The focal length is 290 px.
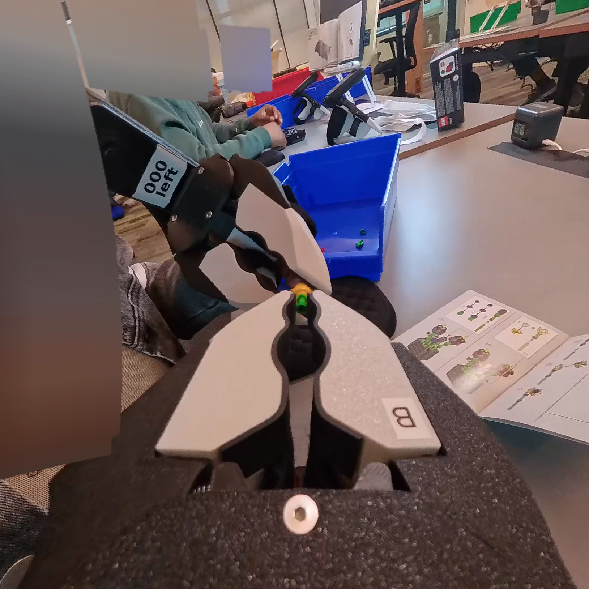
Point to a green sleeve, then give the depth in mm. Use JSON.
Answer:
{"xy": [199, 128], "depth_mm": 991}

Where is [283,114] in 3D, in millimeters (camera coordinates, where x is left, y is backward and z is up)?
(43, -1373, 800)

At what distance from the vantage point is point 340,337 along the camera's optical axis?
96 millimetres

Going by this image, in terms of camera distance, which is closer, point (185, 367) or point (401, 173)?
point (185, 367)

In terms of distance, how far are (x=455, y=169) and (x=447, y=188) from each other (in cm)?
8.7

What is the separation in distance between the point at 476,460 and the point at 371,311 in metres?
0.26

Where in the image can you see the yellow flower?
(300, 288)

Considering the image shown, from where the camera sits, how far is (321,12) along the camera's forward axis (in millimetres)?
1150

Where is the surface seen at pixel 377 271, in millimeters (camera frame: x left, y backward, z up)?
(-104, -361, 27)

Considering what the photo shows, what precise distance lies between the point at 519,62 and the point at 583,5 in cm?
33.9

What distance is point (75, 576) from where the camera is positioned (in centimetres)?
4.1

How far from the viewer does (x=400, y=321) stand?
1.041ft

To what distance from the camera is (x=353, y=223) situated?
20.43 inches

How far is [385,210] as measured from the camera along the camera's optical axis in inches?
13.45

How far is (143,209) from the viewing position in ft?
12.63

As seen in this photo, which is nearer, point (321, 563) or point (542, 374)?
point (321, 563)

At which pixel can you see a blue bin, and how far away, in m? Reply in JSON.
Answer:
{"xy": [350, 206], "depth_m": 0.573}

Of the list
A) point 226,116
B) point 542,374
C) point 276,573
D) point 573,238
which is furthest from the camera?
point 226,116

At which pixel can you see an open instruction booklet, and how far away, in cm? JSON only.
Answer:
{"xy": [522, 364], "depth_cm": 23.6}

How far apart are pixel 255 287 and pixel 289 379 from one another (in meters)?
0.15

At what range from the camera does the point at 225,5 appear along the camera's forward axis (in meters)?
5.38
